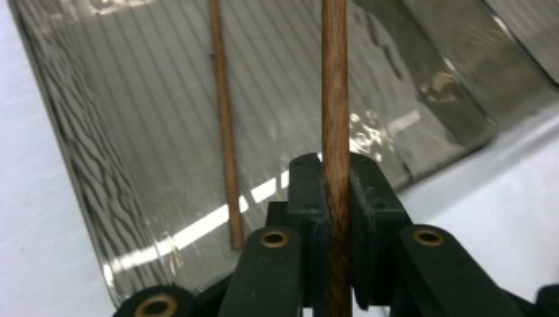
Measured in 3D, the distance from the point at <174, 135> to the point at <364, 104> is 11.7 centimetres.
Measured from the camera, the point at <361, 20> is 24.3 centimetres away.
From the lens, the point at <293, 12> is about 24.1 centimetres away.
